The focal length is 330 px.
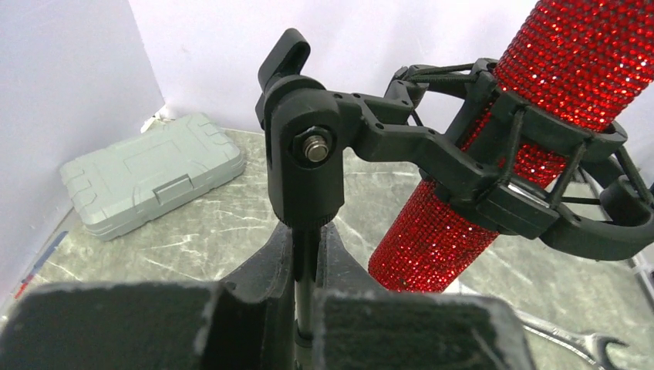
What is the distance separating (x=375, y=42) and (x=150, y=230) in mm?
376

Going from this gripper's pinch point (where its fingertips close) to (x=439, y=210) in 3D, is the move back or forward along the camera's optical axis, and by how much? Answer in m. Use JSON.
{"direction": "back", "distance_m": 0.022}

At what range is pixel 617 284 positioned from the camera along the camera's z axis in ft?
1.35

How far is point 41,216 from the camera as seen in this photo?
392 millimetres

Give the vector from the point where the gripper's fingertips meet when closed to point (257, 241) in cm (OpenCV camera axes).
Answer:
(-7.8, 5.0, 26.2)

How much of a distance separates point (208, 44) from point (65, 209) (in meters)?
0.29

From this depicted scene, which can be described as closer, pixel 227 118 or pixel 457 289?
pixel 457 289

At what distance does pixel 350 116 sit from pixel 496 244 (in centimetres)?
41.8

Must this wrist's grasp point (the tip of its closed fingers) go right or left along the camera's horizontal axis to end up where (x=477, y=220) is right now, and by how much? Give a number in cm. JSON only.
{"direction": "right", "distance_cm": 5.9}

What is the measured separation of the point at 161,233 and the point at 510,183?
40.9cm

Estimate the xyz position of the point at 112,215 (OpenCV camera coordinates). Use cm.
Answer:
(-24.0, 3.2, 37.0)

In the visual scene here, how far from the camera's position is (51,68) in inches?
14.13

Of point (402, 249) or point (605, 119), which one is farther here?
point (402, 249)

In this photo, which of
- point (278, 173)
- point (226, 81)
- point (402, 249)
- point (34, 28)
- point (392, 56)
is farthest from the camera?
point (226, 81)

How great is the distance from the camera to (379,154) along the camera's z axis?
0.10 m

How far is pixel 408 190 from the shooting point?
1.587 feet

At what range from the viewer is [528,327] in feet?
1.19

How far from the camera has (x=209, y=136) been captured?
0.46m

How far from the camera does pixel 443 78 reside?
0.12 meters

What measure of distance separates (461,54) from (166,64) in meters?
0.43

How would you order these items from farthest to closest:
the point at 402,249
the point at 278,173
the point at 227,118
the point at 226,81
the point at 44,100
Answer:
the point at 227,118, the point at 226,81, the point at 44,100, the point at 402,249, the point at 278,173

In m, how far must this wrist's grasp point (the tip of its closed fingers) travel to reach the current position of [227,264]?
0.27

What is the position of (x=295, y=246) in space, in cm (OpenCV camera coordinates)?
(-0.9, 1.8, 10.4)

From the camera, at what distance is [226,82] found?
519mm

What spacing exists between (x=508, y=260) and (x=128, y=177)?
48.4cm

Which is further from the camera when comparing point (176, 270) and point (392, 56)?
point (392, 56)

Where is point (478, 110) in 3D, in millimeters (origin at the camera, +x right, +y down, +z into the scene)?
(50, -25, 108)
